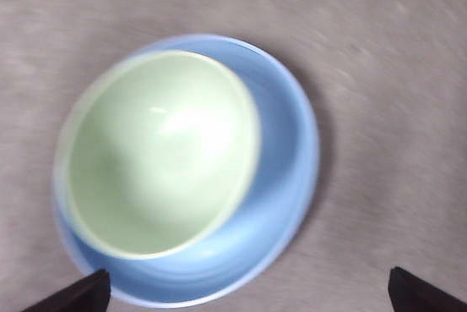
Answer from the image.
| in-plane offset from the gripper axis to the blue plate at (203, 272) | Left 3 centimetres, then down 8 centimetres. |
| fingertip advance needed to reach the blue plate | 13 centimetres. |
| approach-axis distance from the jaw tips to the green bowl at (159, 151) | 18 centimetres. |
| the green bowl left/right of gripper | Left. |
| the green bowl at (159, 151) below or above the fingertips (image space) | Above. |
